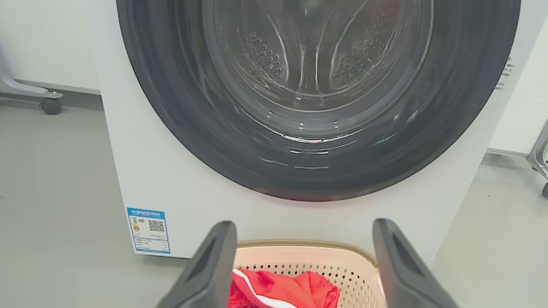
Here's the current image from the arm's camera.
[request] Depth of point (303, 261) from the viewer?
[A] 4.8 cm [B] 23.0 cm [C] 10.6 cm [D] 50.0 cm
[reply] [D]
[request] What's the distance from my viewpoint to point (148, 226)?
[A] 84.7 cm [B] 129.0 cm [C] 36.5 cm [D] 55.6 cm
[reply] [D]
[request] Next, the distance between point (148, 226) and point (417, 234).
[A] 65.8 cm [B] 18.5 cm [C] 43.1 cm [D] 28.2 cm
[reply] [C]
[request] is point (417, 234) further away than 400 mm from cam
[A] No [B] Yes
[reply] [B]
